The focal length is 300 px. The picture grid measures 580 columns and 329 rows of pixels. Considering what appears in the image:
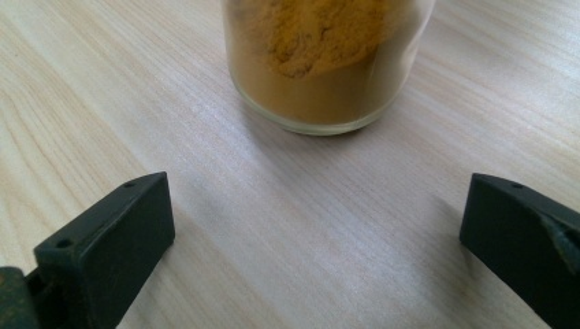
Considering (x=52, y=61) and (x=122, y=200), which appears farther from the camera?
(x=52, y=61)

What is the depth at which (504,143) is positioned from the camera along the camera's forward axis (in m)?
0.121

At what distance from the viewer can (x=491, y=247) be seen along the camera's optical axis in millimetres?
76

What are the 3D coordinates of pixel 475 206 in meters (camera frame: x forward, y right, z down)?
(0.081, 0.051, 0.011)

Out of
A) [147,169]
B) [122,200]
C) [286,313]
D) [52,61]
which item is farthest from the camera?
[52,61]

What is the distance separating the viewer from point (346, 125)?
11.3 cm

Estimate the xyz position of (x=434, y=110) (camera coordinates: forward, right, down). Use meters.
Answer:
(0.129, 0.063, -0.023)

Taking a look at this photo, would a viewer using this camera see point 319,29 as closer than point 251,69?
Yes

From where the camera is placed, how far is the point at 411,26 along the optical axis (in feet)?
0.286

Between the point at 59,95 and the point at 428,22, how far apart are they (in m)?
0.182

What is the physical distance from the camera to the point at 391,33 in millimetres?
85

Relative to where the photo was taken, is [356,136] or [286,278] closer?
[286,278]

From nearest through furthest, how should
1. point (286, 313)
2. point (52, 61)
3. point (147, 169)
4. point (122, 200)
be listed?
point (122, 200) → point (286, 313) → point (147, 169) → point (52, 61)

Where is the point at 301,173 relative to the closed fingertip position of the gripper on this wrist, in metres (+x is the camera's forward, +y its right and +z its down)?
(0.003, -0.004, -0.003)

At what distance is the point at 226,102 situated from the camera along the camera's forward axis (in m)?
0.130

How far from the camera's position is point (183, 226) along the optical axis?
105 mm

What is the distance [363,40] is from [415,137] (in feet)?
0.180

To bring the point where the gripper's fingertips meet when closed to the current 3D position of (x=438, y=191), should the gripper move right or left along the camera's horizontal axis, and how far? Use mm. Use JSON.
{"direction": "right", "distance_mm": 47}

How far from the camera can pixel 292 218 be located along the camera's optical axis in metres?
0.106

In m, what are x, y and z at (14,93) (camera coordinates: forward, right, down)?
(0.131, -0.122, -0.031)

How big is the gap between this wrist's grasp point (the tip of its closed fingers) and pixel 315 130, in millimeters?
19

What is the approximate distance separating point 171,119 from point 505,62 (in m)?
0.158

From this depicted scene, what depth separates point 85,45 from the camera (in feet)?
0.478

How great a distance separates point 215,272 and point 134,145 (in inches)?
2.42

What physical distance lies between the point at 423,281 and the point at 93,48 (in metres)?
0.176

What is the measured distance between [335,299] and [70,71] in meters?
0.152

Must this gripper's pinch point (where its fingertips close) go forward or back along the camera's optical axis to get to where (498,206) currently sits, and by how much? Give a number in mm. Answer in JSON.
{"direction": "back", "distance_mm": 40}
